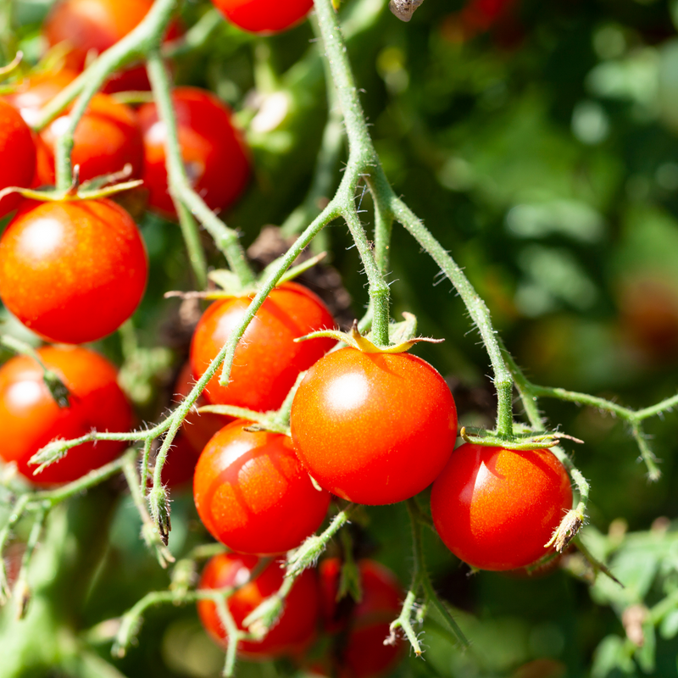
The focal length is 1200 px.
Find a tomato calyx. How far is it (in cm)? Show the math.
Position in the image: (369, 345)
Opposite edges: (294, 340), (443, 340)
Size in the image = 443 - 294 = 149 px
Actual size ≈ 2.5 cm
Depth = focal length * actual size / size in the image = 1200 * 2.5 / 149 = 20.1 cm
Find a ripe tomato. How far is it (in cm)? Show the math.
Position in the image: (374, 425)
Opposite edges: (292, 409), (455, 438)
Size in the image = sqrt((455 - 292)^2 + (438 - 409)^2) = 166 px
Actual size ≈ 2.7 cm
Depth = focal length * actual size / size in the image = 1200 * 2.7 / 166 = 19.5 cm
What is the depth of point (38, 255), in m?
0.216
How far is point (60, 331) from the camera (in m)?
0.221
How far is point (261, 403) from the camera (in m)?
0.216
